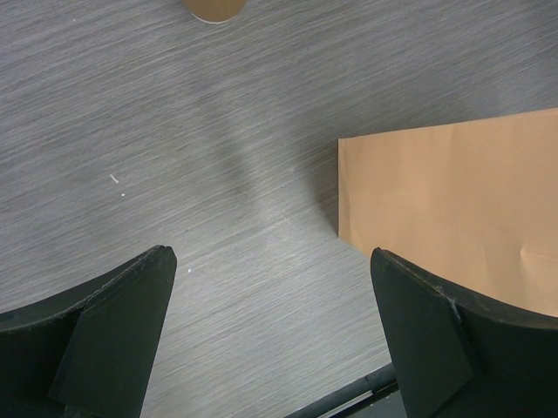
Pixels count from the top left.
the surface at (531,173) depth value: 14.1 centimeters
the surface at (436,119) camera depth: 38.7 centimeters
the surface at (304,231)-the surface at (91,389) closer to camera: the surface at (91,389)
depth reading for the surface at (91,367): 8.2 centimeters
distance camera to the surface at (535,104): 40.8 centimeters
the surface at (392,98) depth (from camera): 37.4 centimeters
